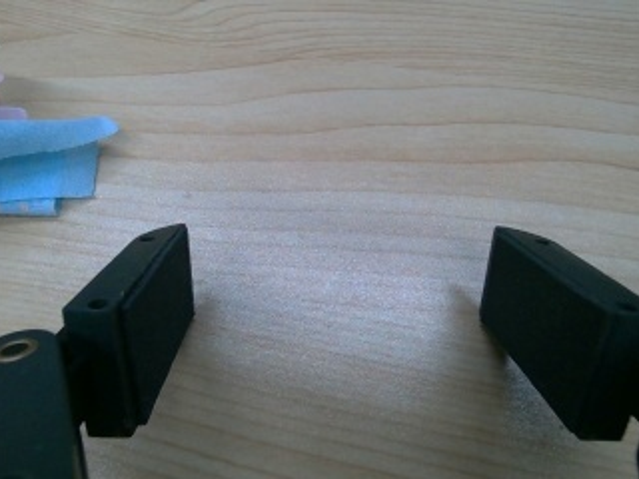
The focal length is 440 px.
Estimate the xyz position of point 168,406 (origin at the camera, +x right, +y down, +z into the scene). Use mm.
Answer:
(-32, 36, 92)

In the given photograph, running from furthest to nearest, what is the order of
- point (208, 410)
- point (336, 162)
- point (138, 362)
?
point (336, 162), point (208, 410), point (138, 362)

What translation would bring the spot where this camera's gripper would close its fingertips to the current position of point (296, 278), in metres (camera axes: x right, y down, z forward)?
(-0.010, 0.003, -0.006)

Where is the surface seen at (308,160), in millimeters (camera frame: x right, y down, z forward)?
(-3, -22, 124)

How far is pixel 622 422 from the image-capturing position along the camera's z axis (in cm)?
6.6

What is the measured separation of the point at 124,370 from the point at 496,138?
0.117m

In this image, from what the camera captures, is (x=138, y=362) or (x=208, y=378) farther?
(x=208, y=378)

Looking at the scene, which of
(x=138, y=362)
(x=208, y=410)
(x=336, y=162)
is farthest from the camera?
(x=336, y=162)

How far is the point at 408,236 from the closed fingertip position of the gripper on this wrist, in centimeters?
2.0

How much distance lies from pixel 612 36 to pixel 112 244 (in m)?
0.176

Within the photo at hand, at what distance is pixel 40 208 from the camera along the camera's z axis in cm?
11.0

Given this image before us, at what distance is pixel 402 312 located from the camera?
10.4cm

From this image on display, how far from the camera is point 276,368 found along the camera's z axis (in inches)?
3.80

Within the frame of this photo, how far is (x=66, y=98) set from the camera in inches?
5.24

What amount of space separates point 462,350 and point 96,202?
0.330 feet

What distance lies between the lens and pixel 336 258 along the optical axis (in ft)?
0.360

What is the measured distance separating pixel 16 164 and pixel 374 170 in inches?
3.81

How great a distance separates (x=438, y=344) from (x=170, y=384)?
0.061 metres

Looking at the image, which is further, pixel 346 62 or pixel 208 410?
pixel 346 62

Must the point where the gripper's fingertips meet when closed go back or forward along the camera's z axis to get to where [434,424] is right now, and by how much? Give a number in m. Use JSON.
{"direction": "back", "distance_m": 0.020}

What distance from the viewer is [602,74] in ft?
0.474

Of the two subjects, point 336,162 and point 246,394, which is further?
point 336,162

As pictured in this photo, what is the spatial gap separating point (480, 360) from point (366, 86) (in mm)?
88

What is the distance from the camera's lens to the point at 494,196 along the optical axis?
0.395 feet

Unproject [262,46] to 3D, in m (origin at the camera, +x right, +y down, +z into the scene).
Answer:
(-0.019, -0.065, 0.146)

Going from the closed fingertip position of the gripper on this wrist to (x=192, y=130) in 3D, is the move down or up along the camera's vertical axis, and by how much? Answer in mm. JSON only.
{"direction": "up", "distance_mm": 39}

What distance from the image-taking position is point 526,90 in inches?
5.51
